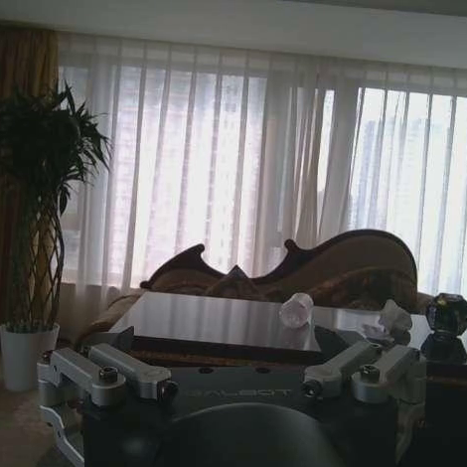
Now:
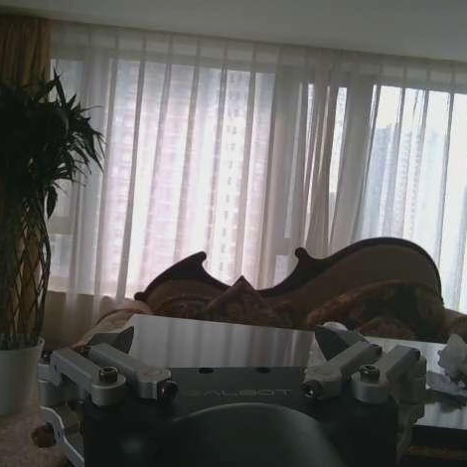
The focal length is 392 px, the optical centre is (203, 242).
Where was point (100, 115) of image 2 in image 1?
[107, 121]
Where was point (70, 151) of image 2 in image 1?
[79, 154]
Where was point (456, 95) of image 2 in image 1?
[434, 97]
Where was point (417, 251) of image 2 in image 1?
[395, 242]
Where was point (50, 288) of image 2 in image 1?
[62, 279]
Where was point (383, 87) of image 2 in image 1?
[367, 90]
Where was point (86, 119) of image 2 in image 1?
[94, 125]
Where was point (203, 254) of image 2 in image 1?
[201, 246]
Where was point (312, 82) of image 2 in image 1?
[301, 86]
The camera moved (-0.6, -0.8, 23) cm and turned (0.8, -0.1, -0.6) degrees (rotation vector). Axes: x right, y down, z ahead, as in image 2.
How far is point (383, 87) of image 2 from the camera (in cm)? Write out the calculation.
Match in image 1: (367, 90)
Lens distortion: small
Corrected for the turn = (367, 90) rotated by (-0.8, 0.1, 0.6) degrees = (368, 98)
Shift in x = 368 - 383 = -15 px
Pixels from centre = 368 - 203 = 165 px
Depth = (focal length × move right - pixels from centre × move ahead) / shift = (392 × (-0.6) - 165 × 23) / (-15) = (-235.2 - 3795) / (-15) = -4030.2 / (-15) = 268.7 cm
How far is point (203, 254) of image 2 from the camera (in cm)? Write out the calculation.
Match in image 1: (201, 246)
Lens distortion: small
Corrected for the turn = (201, 246) rotated by (-0.8, 0.1, 0.6) degrees = (202, 251)
Shift in y = 251 - 254 = -3 px, too small to triangulate
Estimated depth ≈ 216.1 cm
